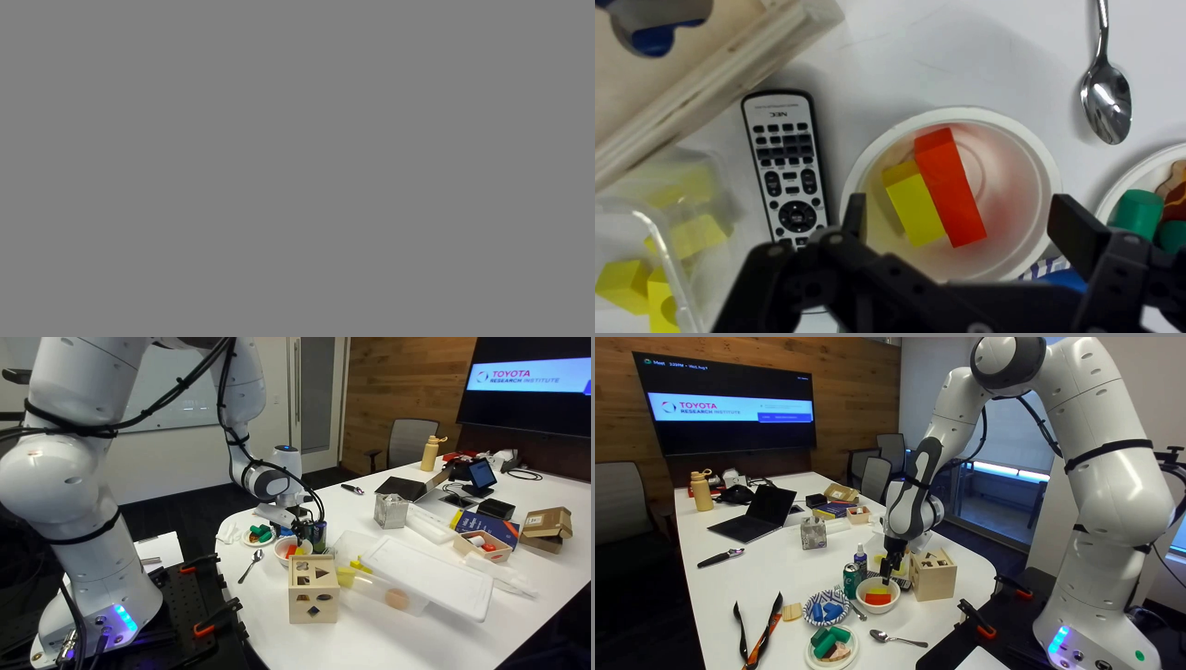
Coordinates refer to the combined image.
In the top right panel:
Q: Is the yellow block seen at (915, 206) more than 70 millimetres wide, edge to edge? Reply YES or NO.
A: NO.
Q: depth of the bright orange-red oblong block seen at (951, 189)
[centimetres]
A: Approx. 25.2 centimetres.
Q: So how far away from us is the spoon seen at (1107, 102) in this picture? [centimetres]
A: Approx. 25.1 centimetres.
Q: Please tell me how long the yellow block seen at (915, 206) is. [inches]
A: Approx. 2.6 inches.
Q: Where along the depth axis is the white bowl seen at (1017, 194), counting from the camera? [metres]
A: Approx. 0.261 metres.
